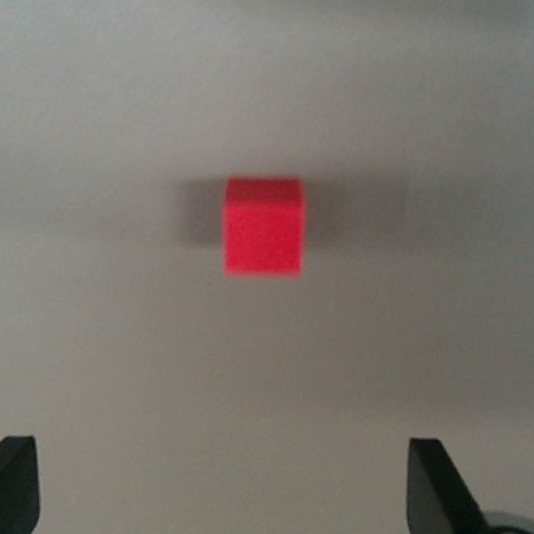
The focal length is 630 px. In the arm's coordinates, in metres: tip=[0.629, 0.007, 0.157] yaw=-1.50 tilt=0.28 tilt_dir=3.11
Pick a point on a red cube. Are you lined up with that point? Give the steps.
Red cube: at (263, 218)
Going straight down, the gripper lands at: (247, 274)
Offset right in the picture ≈ 0.008 m
Offset up in the picture ≈ 0.028 m
Picture right, in the arm's axes = (cos(yaw), sin(yaw)) = (cos(-1.50), sin(-1.50)) = (0.071, -0.997)
Picture up, in the arm's axes = (-sin(yaw), cos(yaw)) = (0.997, 0.071)
Move = offset right × picture right + offset up × picture up = 0.008 × (0.071, -0.997) + 0.028 × (0.997, 0.071) = (0.028, -0.006) m
New position = tip + move = (0.629, 0.007) + (0.028, -0.006) = (0.657, 0.001) m
Distance to move = √(0.028² + (-0.006)²) = 0.029 m
Lined up (within 0.02 m)? 0.029 ≥ 0.02, so no
